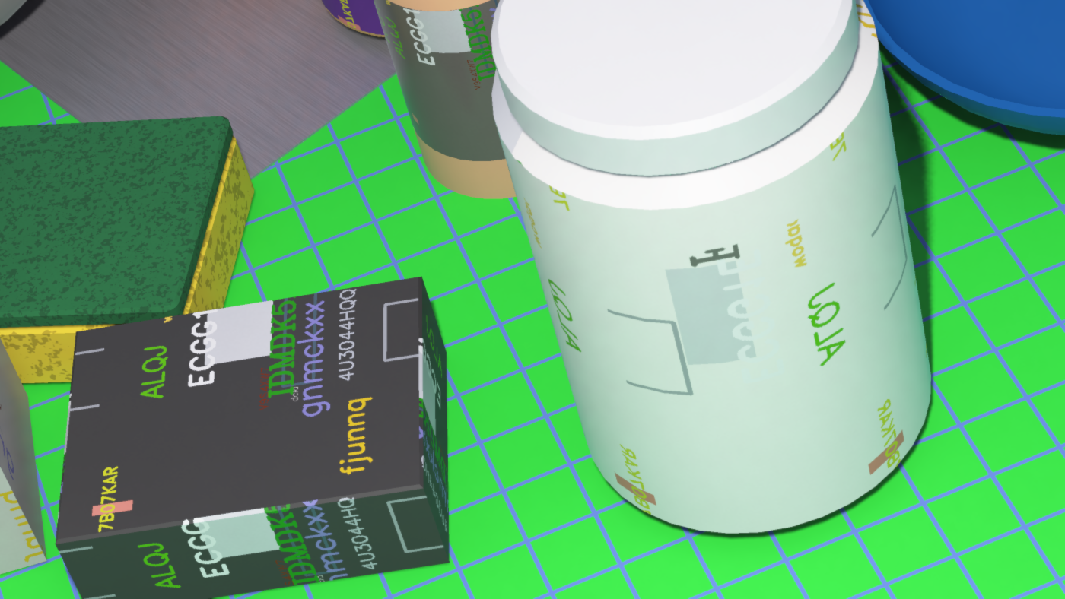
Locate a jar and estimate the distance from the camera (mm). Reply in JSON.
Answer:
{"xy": [718, 247], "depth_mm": 695}

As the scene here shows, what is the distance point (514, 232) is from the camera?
33.99 inches

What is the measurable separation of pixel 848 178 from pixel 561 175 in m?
0.065

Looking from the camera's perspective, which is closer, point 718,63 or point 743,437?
point 718,63

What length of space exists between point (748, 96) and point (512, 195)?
0.668 ft

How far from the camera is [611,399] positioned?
74.9cm

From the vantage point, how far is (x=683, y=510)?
30.22 inches

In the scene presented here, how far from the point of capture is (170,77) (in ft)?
3.070

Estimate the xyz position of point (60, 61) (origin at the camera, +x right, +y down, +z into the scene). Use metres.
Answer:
(-0.143, -0.072, 0.951)

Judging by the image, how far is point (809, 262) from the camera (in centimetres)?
70.7

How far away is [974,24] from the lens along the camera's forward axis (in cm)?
87.7

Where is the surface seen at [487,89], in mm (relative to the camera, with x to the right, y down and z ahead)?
(-12, -57, 843)

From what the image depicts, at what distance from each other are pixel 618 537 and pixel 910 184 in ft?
0.448

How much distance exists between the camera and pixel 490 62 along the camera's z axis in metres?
0.837

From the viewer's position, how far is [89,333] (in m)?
0.824

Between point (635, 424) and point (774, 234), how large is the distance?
0.076 metres

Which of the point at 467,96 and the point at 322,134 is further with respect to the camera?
the point at 322,134
